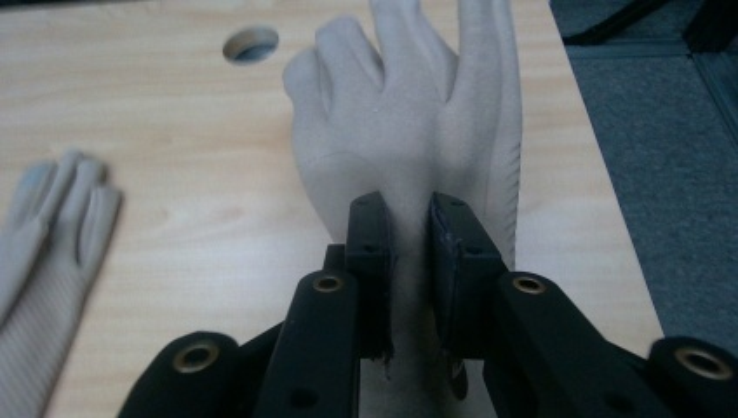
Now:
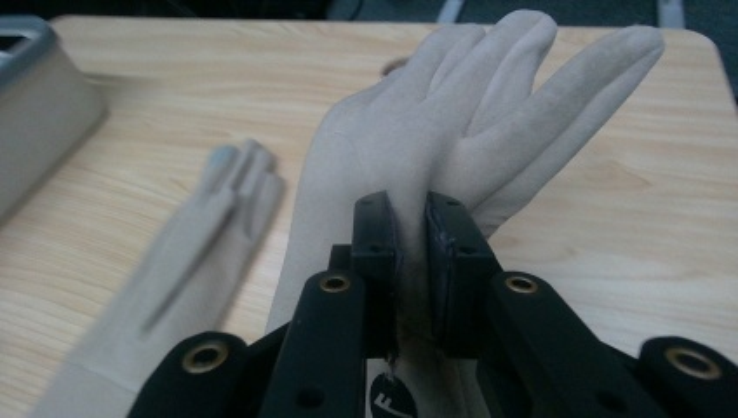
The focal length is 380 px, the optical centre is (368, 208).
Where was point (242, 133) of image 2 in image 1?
[64, 144]
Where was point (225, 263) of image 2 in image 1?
[52, 303]
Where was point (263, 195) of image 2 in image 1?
[94, 213]
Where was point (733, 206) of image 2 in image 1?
[564, 133]
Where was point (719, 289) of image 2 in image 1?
[558, 215]
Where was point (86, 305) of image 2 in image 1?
out of view
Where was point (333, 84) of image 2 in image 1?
[169, 70]
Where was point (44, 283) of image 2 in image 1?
out of view
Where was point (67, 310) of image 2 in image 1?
out of view
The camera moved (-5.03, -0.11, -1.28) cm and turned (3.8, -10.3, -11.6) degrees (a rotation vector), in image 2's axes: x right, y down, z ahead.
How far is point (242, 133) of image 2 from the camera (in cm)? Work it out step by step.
Match in image 1: (64, 144)
Lens distortion: small
With the camera's turn undone = (64, 144) rotated by (-3.8, 10.3, 11.6) degrees = (179, 129)
Shift in x = 179 - 242 = -63 px
Pixels from centre = 179 - 368 = -189 px
Depth = (focal length × move right - pixels from centre × move ahead) / shift = (380 × (-5.03) - (-189) × (-1.28)) / (-63) = (-1911.4 - 241.92) / (-63) = -2153.32 / (-63) = 34.2 cm
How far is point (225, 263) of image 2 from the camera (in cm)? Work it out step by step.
Match in image 1: (52, 303)
Lens distortion: small
With the camera's turn undone = (52, 303) rotated by (-3.8, 10.3, 11.6) degrees = (137, 264)
Shift in x = 137 - 225 = -88 px
Pixels from centre = 137 - 368 = -231 px
Depth = (focal length × move right - pixels from centre × move ahead) / shift = (380 × (-5.03) - (-231) × (-1.28)) / (-88) = (-1911.4 - 295.68) / (-88) = -2207.08 / (-88) = 25.1 cm
